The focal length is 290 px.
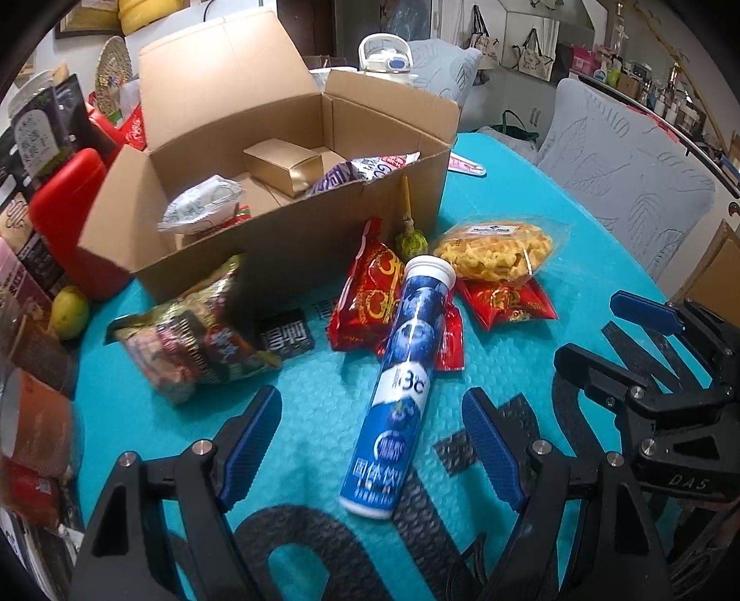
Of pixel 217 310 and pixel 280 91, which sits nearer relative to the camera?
pixel 217 310

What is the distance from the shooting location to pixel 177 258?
12.3 centimetres

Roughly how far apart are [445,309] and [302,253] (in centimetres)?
9.5

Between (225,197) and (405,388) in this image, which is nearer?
(405,388)

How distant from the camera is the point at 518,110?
151.2 centimetres

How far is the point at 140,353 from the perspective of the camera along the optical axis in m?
0.117

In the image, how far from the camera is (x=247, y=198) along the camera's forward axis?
0.923ft

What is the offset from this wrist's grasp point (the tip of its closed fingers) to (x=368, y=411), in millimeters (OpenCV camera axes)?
(0, 14, 4)

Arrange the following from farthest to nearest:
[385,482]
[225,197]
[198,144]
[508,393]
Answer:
1. [198,144]
2. [225,197]
3. [508,393]
4. [385,482]

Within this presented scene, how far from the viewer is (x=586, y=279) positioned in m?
0.221

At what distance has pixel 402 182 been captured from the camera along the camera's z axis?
174 millimetres

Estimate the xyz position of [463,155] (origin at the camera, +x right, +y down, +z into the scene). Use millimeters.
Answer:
(134, -223, 342)

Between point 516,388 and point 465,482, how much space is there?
0.232 ft

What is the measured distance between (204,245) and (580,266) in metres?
0.322

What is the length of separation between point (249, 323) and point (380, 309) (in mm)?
96

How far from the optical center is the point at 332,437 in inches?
5.98

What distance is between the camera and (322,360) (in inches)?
7.11

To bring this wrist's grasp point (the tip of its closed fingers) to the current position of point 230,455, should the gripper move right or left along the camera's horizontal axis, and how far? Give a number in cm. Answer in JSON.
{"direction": "left", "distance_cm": 4.2}

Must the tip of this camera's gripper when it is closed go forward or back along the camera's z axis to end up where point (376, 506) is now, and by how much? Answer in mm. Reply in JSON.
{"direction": "back", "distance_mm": 23}

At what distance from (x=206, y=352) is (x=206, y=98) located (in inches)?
12.71

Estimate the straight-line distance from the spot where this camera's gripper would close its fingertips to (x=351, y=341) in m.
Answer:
0.041

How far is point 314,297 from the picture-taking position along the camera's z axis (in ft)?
0.692

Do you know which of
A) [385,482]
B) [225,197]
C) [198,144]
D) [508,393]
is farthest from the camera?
[198,144]

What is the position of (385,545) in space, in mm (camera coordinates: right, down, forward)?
(9, 125, 114)

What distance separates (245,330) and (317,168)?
0.190m

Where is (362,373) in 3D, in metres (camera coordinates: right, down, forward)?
(-0.004, 0.038, 0.176)

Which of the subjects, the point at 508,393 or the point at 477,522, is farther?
the point at 508,393
